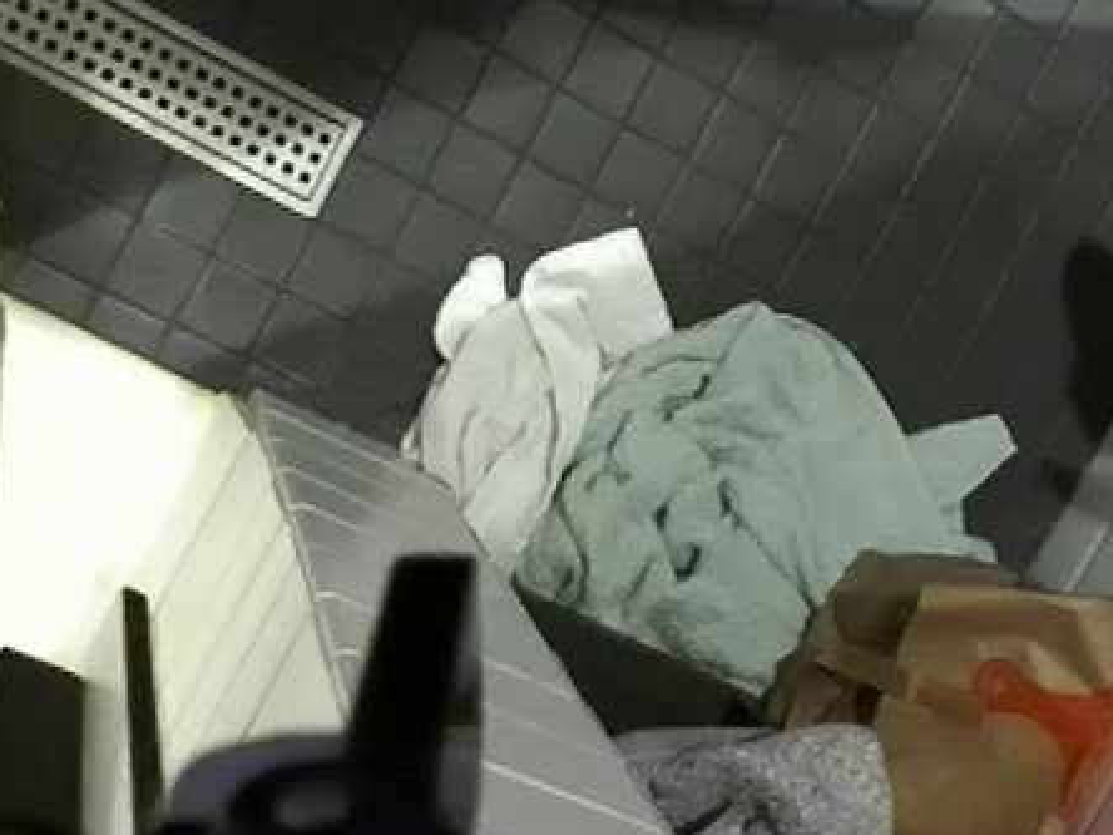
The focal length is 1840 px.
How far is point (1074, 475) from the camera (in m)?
1.461
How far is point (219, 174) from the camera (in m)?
1.208
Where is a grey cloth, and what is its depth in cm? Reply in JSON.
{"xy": [775, 796], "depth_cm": 91.3}
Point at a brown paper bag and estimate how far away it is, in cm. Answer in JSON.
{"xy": [976, 663], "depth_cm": 112.7}
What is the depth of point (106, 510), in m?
1.073
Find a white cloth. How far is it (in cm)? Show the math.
Position in the image: (530, 344)
Edges: (438, 312), (587, 410)
Span in the image = sqrt((587 - 438)^2 + (410 - 312)^2) = 178 px
Actual span: about 12.3 cm
Distance = focal length * actual span / span in the image = 1840 * 12.3 / 178 = 127.1 cm
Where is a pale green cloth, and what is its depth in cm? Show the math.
Position in the image: (753, 470)
Edges: (704, 667), (847, 355)
Span in the image = sqrt((847 - 704)^2 + (667 - 355)^2) = 343 px
Actual span: about 25.4 cm
Distance = focal length * actual span / span in the image = 1840 * 25.4 / 343 = 136.3 cm
